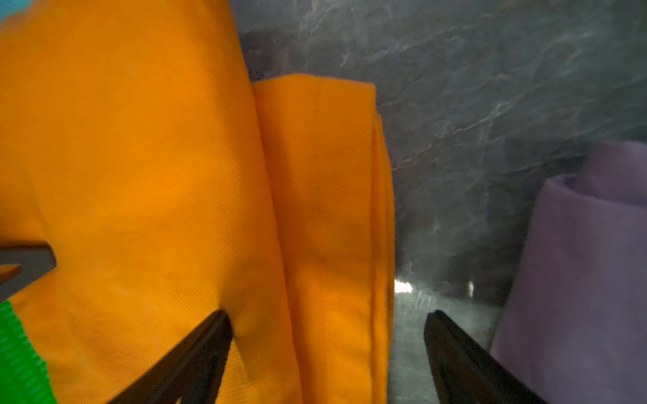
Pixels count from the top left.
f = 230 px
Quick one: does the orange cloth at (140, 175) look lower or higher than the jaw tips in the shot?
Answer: higher
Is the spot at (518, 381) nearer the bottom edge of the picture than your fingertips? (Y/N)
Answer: Y
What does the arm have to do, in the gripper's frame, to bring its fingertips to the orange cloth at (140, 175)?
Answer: 7.7 cm left, 5.4 cm up, 2.6 cm forward
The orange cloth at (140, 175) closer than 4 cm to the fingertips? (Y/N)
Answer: N
